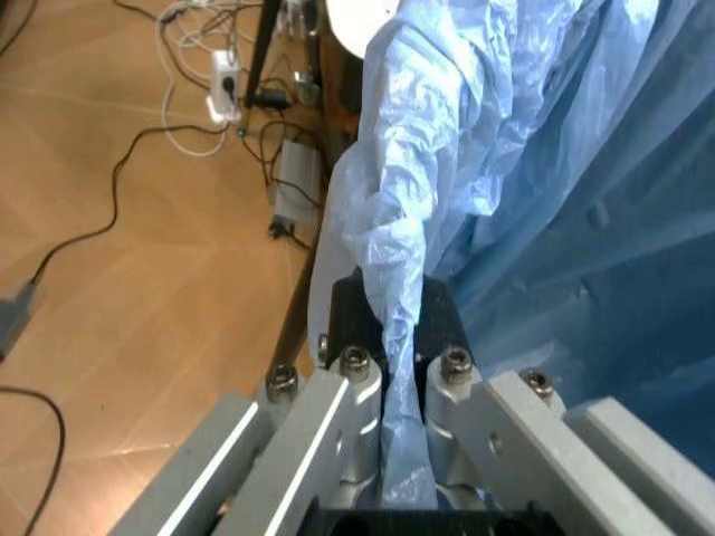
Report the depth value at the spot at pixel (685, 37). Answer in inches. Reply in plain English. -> Roughly 5.8 inches from the viewpoint.
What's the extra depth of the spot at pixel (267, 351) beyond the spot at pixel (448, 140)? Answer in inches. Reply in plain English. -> by 32.5 inches
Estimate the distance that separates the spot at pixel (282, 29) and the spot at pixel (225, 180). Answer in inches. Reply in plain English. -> roughly 27.5 inches
